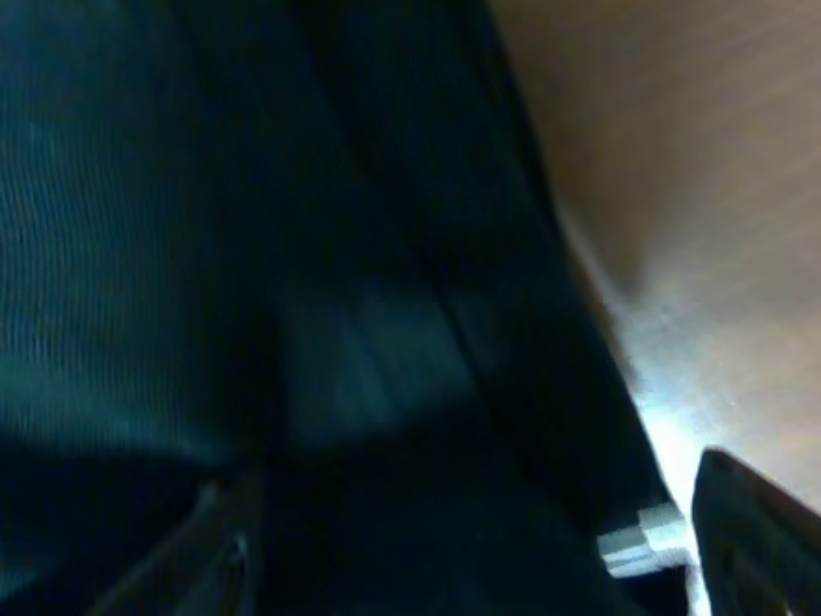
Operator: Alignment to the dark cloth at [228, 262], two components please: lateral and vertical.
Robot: 48 mm to the left / 25 mm up
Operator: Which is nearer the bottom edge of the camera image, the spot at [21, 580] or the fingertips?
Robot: the spot at [21, 580]
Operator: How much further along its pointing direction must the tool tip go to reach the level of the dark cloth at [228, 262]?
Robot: approx. 35 mm
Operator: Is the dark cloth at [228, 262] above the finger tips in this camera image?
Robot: yes
